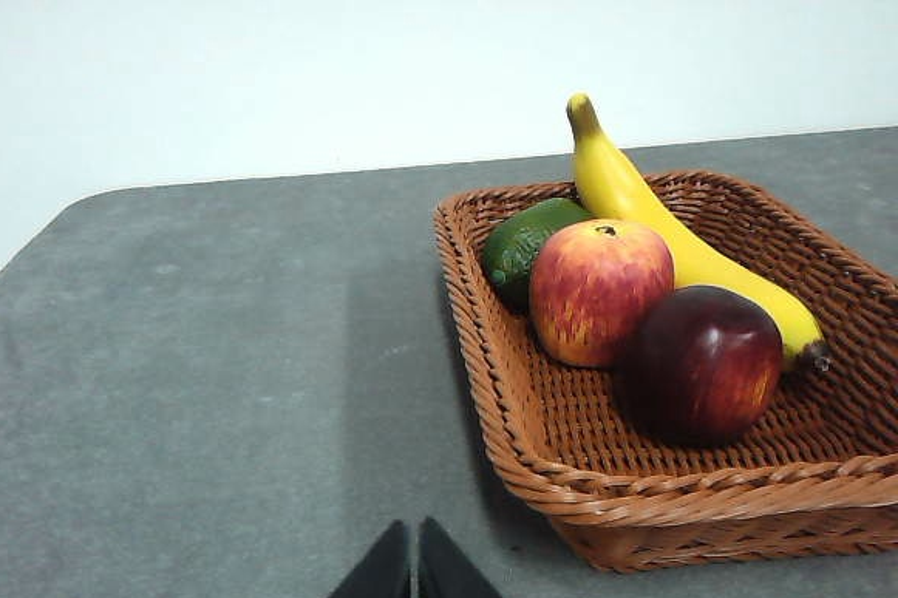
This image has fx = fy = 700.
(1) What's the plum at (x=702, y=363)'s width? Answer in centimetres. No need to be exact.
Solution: 6 cm
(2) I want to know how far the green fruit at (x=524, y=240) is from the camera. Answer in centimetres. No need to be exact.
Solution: 39 cm
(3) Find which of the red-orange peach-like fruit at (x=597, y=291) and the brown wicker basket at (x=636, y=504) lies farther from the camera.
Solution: The red-orange peach-like fruit
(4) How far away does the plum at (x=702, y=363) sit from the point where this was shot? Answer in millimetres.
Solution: 274 mm
